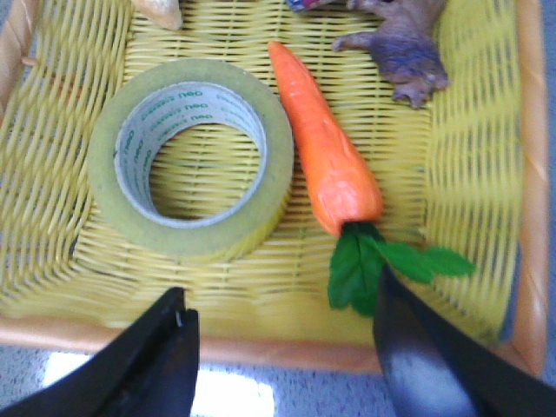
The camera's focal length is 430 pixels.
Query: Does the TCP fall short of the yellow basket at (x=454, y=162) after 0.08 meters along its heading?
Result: yes
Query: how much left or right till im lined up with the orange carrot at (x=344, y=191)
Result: From here, 0.034 meters right.
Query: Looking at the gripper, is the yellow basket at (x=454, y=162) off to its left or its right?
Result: Going by the photo, right.
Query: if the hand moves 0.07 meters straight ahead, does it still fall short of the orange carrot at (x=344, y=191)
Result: yes
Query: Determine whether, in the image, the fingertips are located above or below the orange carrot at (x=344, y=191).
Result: The fingertips appear below the orange carrot at (x=344, y=191) in the image.
